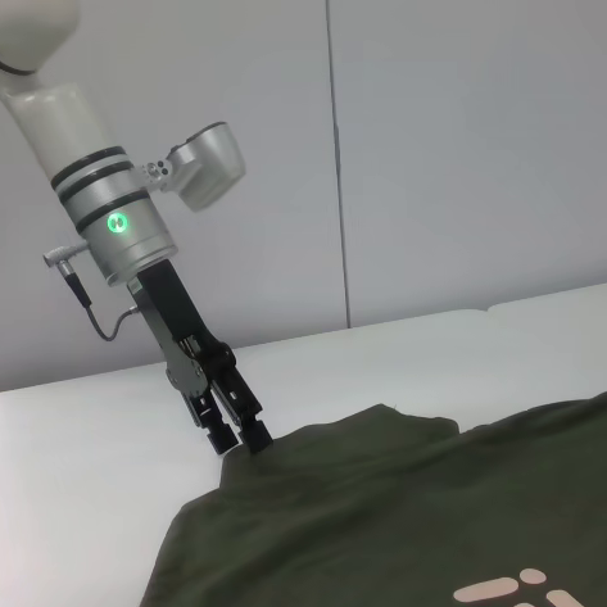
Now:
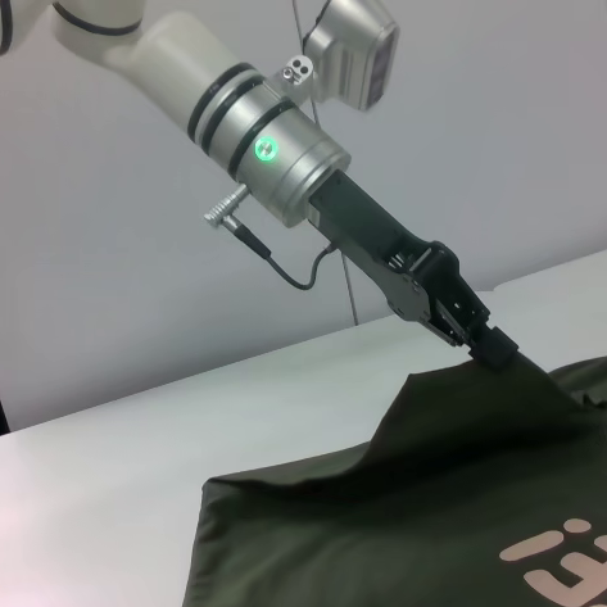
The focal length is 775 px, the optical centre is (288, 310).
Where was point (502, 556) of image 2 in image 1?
[455, 592]
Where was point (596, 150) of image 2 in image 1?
out of view
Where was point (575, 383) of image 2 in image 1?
[553, 421]
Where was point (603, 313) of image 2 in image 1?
[591, 352]
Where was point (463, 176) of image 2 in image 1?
[474, 194]
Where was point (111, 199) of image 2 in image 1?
hidden
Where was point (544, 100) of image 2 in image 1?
[565, 128]
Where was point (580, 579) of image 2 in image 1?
out of view
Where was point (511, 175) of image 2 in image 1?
[521, 198]
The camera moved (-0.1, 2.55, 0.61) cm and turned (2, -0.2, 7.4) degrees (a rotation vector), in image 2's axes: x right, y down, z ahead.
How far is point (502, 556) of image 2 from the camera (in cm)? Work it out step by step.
In image 1: (455, 592)
Lens distortion: small
Corrected for the turn = (455, 592) rotated by (-2, 0.2, -7.4) degrees = (497, 599)
Disparity in y = 599 - 556 = 43 px
Pixels from centre = 599 - 310 = 289 px
Depth = (focal length · move down - pixels from centre · move ahead) / disparity = (775 · 2.55 - 289 · 0.61) / 43 = (1976.25 - 176.29) / 43 = 1799.96 / 43 = 41.9 cm
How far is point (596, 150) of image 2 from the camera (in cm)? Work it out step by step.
In image 1: out of view, so can't triangulate
Estimated depth ≈ 97.0 cm
